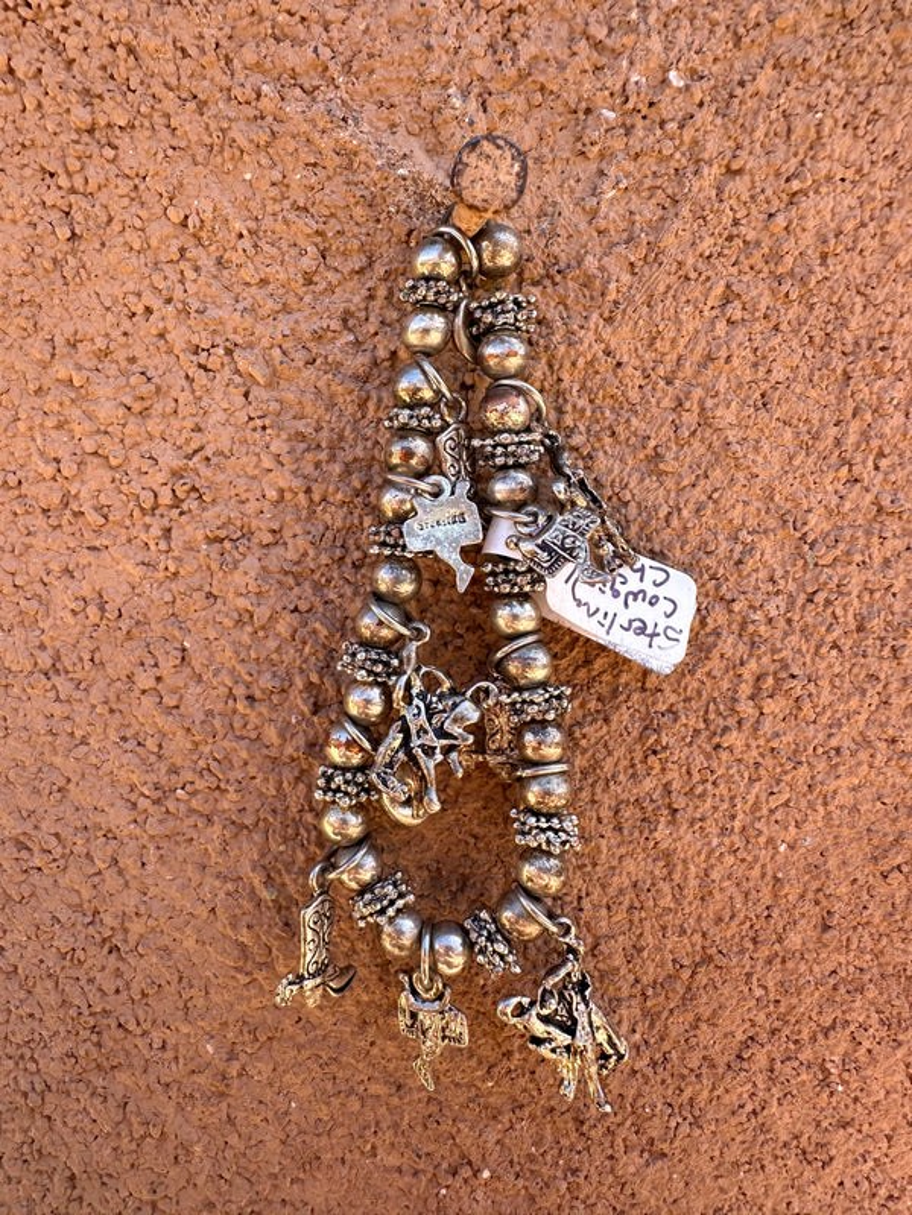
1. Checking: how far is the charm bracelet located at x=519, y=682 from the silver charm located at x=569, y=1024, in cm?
4.1
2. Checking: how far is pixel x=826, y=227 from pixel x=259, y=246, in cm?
7.0
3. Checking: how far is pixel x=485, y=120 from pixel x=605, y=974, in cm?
10.9
